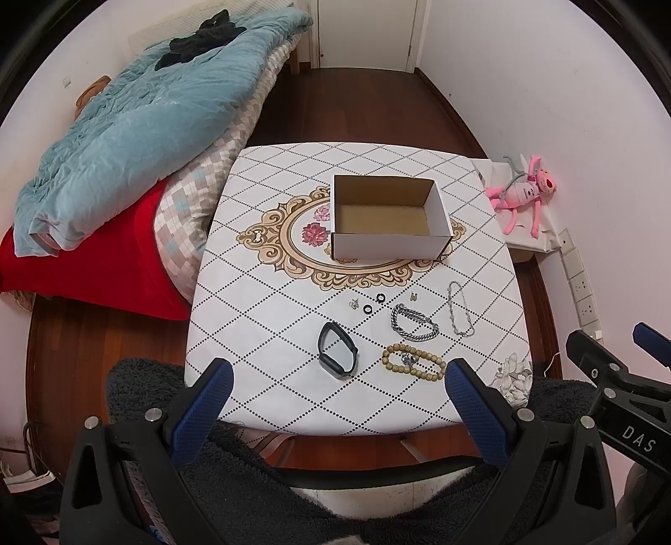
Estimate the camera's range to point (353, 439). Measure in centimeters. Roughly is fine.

67 cm

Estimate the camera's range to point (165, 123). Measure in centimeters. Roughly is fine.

37 cm

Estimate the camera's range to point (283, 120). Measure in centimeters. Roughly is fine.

127 cm

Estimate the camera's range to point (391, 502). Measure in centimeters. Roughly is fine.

27 cm

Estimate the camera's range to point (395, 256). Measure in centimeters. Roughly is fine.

40 cm

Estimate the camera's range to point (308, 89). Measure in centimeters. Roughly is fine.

146 cm

